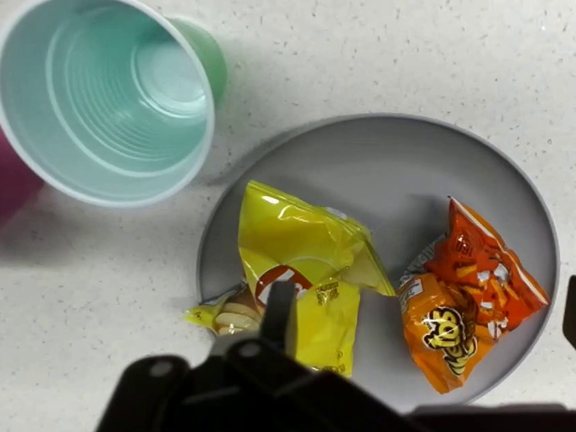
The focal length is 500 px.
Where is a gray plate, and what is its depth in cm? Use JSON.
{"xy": [379, 166], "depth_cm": 34.3}
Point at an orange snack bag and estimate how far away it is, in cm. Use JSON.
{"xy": [471, 293], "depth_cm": 31.3}
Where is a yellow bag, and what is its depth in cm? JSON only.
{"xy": [303, 244], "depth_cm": 29.6}
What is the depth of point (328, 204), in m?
0.354
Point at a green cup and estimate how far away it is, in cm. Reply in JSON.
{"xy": [111, 69], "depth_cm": 28.7}
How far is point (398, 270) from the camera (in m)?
0.378
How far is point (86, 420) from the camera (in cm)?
44.6
